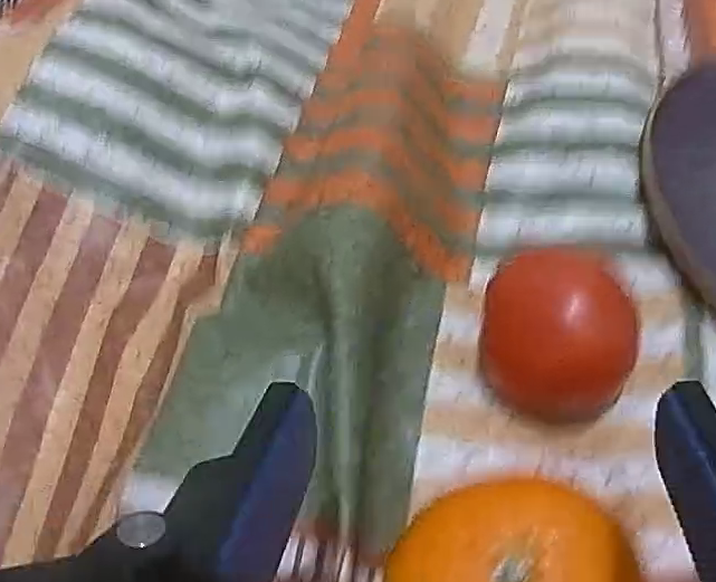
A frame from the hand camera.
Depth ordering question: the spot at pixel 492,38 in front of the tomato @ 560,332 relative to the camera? no
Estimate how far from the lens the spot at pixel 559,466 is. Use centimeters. around 19.3 centimeters
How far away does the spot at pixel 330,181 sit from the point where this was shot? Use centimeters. around 23.1 centimeters
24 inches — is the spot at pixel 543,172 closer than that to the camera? yes
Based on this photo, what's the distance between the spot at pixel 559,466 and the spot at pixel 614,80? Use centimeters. around 17.0 centimeters
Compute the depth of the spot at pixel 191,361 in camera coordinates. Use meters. around 0.212 meters
